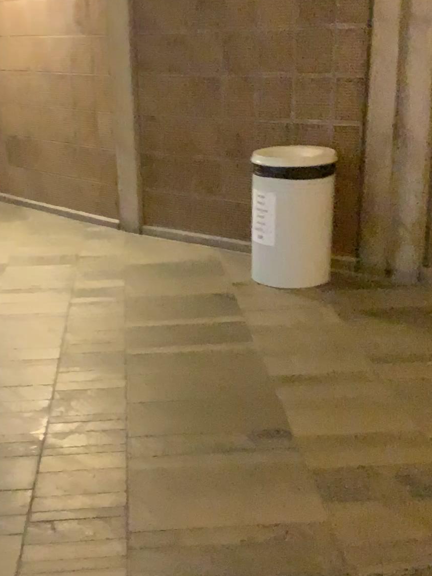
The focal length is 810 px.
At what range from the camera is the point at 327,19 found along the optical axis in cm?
452

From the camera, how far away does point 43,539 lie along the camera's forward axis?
2294mm

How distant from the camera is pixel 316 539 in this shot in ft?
7.57

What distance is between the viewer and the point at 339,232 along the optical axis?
4839 millimetres

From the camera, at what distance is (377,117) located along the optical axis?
448cm

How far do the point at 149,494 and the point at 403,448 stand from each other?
0.91 m

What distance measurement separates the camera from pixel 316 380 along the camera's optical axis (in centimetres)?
334

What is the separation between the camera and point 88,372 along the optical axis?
342 cm

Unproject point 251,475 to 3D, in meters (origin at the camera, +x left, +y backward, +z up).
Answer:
(-0.12, -2.64, -0.62)

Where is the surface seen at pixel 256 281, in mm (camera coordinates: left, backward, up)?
(-224, -4570, 35)

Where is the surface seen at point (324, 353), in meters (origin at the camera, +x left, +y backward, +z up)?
(-0.48, -3.61, -0.29)

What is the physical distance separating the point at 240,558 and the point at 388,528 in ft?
1.50

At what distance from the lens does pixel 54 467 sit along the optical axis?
2.68 metres

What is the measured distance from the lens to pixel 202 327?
3.94 metres
